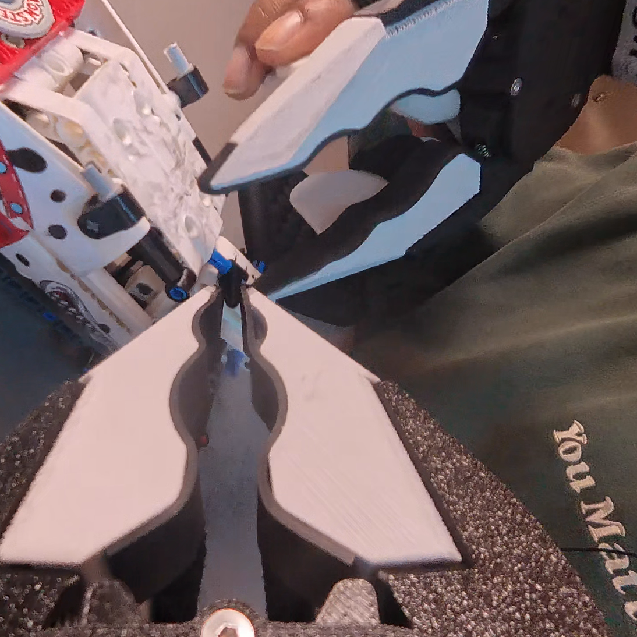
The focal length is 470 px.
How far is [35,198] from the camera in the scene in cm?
10.3

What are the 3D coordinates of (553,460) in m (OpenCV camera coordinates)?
(0.143, 0.091, 0.322)

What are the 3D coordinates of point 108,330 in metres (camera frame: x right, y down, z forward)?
(-0.067, 0.004, 0.138)

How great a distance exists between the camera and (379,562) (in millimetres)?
65

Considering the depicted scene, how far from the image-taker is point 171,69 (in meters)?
0.302

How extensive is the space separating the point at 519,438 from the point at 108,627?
33.2 centimetres

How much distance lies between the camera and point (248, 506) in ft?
0.834

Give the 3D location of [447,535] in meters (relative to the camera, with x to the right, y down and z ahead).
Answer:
(0.018, 0.032, 0.070)

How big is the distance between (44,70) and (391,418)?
114mm

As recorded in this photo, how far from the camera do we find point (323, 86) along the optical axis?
0.438 feet

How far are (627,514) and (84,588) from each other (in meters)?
0.316

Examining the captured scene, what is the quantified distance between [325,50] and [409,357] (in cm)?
30.4

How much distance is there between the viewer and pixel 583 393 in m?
0.341

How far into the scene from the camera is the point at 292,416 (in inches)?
3.47

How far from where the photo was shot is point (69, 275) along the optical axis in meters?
0.121

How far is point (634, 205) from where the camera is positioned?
1.285ft
